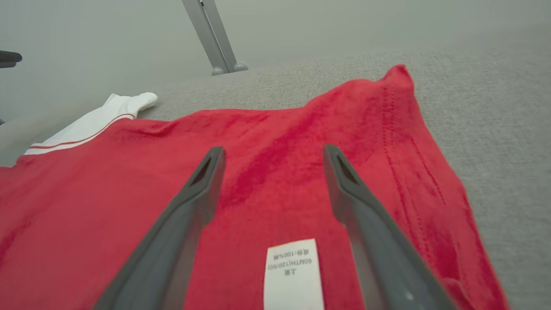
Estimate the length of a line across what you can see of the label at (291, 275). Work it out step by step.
Actual size ≈ 2.7 cm
Edges: (264, 275), (320, 275)
Size in pixels = 320 - 264 = 56 px
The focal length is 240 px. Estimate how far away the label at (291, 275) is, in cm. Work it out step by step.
Depth = focal length * actual size / size in pixels = 240 * 2.7 / 56 = 11.6 cm
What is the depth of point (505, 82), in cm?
18.7
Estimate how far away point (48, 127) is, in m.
0.355
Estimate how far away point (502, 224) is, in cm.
11.5
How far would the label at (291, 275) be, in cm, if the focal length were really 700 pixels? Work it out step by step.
Depth = focal length * actual size / size in pixels = 700 * 2.7 / 56 = 33.8 cm
